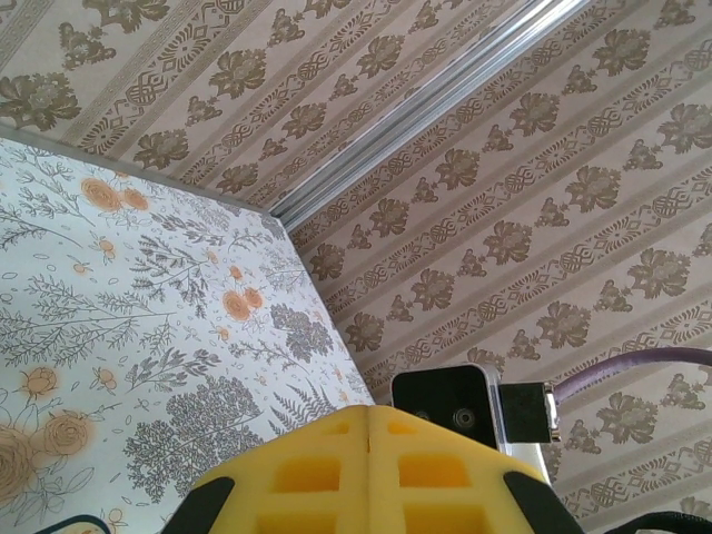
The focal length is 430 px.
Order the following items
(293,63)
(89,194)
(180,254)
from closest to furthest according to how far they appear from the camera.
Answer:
(89,194) < (180,254) < (293,63)

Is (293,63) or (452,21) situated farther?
(452,21)

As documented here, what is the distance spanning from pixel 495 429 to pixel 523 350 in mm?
498

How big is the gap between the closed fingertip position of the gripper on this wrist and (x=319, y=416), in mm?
455

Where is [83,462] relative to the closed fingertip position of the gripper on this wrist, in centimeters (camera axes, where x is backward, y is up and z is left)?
(-18.6, -9.3, 18.2)

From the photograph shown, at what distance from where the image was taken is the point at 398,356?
0.70 metres

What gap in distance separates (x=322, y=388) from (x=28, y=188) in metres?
0.38

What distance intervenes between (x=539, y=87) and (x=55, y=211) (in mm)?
635

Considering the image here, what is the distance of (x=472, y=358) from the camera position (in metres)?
0.65

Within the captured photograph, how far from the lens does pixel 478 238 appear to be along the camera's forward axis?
0.66 m

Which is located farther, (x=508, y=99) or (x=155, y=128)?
(x=508, y=99)

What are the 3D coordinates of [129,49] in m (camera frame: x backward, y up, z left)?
(-0.401, 0.204, 0.215)

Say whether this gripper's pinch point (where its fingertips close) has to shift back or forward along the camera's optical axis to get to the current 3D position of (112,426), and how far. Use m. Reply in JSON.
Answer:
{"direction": "forward", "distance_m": 0.214}

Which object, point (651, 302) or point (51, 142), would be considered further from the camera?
point (651, 302)

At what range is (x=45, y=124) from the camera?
423 millimetres

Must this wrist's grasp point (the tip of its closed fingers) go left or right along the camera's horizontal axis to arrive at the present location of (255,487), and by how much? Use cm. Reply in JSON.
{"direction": "left", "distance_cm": 1.7}

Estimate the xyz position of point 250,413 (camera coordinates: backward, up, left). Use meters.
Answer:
(-0.429, -0.145, 0.108)

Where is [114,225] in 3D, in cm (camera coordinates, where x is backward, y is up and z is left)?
(-42.0, 4.1, 24.0)

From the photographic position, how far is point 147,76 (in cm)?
43.4

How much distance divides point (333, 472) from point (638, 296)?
0.62m

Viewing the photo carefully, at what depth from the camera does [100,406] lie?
30.9cm

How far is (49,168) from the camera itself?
39.4cm

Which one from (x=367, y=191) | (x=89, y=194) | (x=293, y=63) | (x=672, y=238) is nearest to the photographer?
(x=89, y=194)

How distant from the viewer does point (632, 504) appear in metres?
0.55

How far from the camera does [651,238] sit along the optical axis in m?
0.57

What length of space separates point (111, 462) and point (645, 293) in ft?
2.03

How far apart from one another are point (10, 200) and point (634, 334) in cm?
69.5
